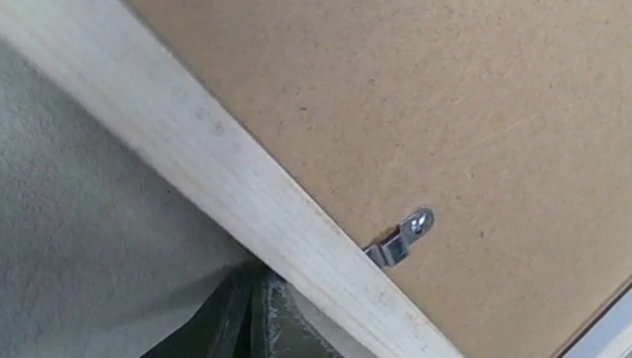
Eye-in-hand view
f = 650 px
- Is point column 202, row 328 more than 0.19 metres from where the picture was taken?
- nope
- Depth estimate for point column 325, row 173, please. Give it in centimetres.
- I'd say 14.5 centimetres.
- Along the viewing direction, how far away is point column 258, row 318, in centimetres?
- It's 10.9 centimetres away.
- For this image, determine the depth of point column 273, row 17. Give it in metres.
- Looks like 0.122 metres.
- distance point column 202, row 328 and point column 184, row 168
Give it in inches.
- I get 1.4 inches.
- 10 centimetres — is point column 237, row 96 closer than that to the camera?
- nope
